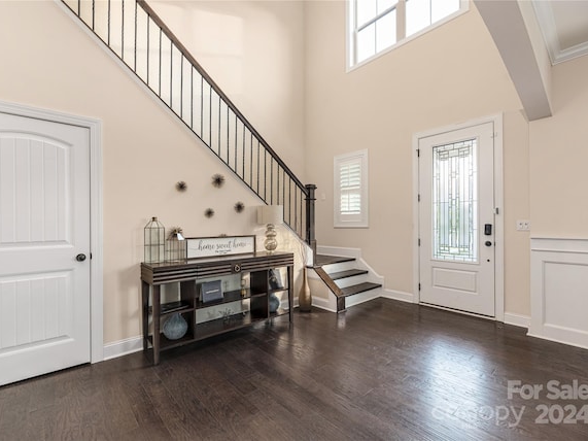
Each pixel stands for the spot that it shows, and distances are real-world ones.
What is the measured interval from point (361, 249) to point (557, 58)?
3.29 metres

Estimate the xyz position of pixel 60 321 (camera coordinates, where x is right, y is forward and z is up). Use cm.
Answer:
(-195, 246, -85)

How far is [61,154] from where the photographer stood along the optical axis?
8.11ft

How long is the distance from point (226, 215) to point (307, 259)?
1.45m

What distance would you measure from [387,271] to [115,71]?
14.1 ft

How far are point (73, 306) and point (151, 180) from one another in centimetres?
129

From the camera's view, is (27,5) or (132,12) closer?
(27,5)

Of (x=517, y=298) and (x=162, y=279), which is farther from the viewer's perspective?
(x=517, y=298)

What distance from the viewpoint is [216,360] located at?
106 inches

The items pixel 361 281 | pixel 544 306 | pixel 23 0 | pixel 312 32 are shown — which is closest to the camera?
pixel 23 0

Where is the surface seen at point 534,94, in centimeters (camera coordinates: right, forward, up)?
(221, 285, 116)

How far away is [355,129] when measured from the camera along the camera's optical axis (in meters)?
5.29

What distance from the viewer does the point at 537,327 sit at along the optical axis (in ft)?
10.6

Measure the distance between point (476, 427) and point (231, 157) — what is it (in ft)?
14.8

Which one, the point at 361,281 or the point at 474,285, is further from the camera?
the point at 361,281

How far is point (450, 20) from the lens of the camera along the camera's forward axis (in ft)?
13.4

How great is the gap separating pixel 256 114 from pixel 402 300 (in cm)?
397

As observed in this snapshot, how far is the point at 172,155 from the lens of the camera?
307 centimetres

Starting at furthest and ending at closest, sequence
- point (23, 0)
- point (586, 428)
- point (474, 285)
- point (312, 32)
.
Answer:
point (312, 32) > point (474, 285) > point (23, 0) > point (586, 428)

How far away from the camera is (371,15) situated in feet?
17.1

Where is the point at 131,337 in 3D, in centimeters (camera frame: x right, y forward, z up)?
(-154, 281, -111)

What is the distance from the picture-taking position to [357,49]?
5.38 m

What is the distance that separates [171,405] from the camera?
202 cm
